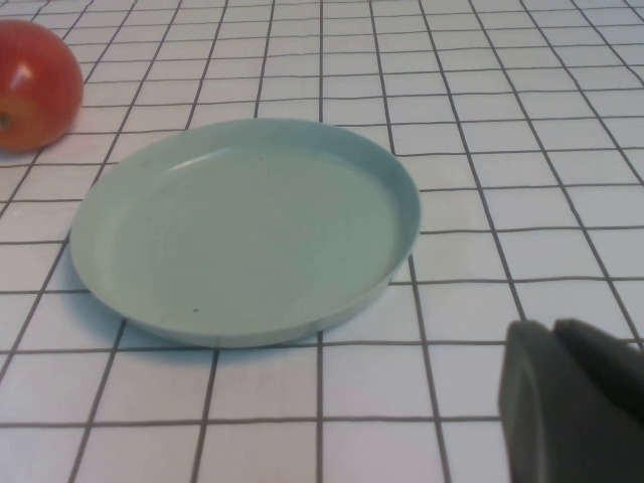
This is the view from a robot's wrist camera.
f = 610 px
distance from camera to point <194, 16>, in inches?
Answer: 25.8 in
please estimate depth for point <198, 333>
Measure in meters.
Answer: 0.275 m
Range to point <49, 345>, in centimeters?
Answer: 30.0 cm
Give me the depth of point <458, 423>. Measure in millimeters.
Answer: 254 mm
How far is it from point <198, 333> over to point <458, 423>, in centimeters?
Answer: 11.9 cm
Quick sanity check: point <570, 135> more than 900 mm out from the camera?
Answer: No
